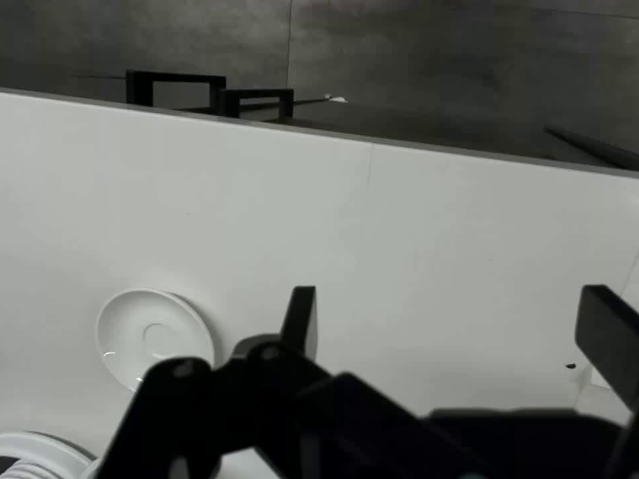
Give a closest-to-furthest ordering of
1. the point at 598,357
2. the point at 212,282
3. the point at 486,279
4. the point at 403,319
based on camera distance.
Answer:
the point at 598,357
the point at 486,279
the point at 403,319
the point at 212,282

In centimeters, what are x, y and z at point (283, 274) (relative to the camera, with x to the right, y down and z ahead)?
(-3.1, 3.1, 43.0)

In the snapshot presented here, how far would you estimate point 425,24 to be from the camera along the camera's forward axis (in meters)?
1.493

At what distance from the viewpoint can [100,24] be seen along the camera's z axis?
5.924ft

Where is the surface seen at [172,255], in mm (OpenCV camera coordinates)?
(-133, 14, 455)

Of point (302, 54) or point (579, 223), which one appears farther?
point (302, 54)

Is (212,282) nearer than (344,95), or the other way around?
(212,282)

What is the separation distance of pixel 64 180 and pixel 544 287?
16.77 inches

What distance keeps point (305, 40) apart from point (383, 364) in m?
1.411

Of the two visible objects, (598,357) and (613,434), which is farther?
(598,357)

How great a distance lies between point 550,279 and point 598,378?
9.6 centimetres

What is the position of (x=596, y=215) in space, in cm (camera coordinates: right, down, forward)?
(20.5, -1.8, 34.7)

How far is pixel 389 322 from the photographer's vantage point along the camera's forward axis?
41.8 centimetres

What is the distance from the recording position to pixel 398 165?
375 millimetres

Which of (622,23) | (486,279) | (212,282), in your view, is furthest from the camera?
(622,23)

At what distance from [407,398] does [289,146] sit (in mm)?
246

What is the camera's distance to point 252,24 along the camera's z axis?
1651 mm

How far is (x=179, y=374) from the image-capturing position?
0.107m

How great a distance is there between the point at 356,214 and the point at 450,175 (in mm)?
81

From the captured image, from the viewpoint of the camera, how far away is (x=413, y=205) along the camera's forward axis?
381 mm

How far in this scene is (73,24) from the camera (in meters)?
1.835

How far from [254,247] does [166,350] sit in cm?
14.3

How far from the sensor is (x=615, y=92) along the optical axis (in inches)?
54.72
